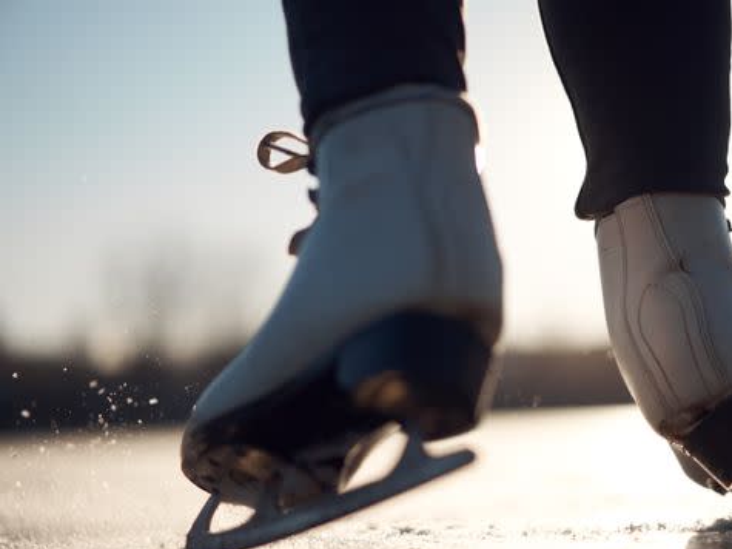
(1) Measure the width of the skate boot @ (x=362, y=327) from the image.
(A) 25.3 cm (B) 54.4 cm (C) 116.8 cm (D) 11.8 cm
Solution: D
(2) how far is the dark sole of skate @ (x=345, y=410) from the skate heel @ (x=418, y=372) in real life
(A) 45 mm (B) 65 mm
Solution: B
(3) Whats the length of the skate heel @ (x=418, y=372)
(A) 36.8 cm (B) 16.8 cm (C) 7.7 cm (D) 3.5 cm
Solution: C
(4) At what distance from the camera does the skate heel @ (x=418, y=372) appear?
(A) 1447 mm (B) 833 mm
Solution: B
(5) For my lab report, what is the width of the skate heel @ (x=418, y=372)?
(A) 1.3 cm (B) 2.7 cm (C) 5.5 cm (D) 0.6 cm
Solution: C
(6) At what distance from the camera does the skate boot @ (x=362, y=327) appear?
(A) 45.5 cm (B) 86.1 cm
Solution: B
